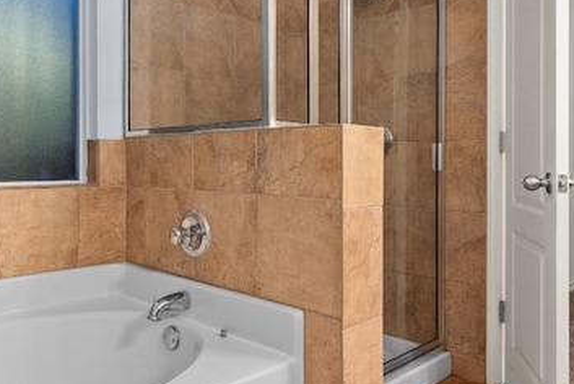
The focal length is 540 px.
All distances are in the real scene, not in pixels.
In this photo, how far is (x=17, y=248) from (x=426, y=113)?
1.77m

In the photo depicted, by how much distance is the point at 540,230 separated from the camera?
1.89 m

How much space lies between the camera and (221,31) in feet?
6.43

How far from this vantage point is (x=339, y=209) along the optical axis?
144cm

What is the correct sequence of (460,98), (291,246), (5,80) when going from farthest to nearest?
(460,98) → (5,80) → (291,246)

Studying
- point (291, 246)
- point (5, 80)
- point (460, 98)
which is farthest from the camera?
point (460, 98)

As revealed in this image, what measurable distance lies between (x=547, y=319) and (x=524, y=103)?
0.75 m

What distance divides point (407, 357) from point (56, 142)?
5.55 ft

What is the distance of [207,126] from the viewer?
6.10 feet

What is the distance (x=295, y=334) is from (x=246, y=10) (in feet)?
3.46

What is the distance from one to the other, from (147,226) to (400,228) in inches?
41.4

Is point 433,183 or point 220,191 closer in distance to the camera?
point 220,191

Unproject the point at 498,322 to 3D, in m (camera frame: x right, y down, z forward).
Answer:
(0.86, 0.53, 2.39)

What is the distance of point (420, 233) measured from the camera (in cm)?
245

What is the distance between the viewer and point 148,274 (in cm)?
201

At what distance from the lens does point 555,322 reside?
176cm

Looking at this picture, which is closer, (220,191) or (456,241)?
(220,191)

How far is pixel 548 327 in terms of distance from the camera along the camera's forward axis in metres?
1.82

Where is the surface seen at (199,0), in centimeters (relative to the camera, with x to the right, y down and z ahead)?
(-35, -75, 205)

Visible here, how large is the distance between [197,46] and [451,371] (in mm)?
1767

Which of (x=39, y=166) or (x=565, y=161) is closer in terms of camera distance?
(x=565, y=161)

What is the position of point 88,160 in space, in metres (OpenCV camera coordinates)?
(-0.82, -0.13, 2.15)

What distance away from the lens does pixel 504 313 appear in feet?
7.75
